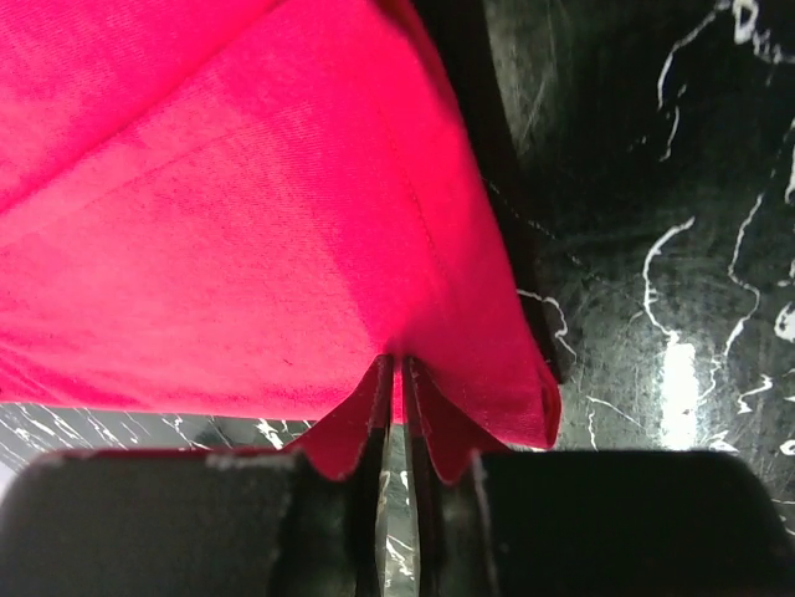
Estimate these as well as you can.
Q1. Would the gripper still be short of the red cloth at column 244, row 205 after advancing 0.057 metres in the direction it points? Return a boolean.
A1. False

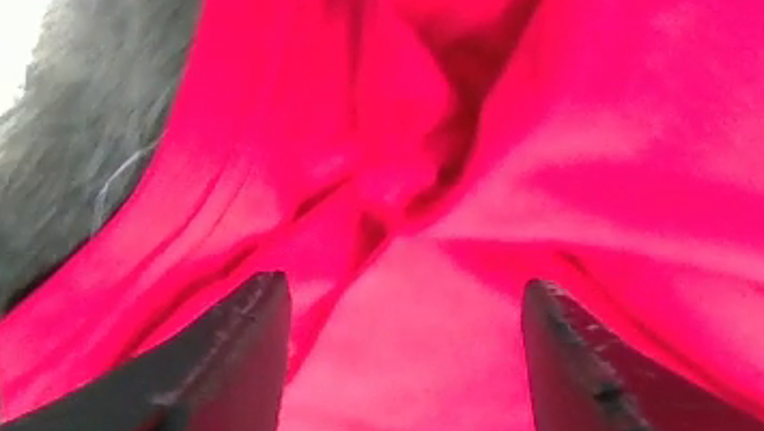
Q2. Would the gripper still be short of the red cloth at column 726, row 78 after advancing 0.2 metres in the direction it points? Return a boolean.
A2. False

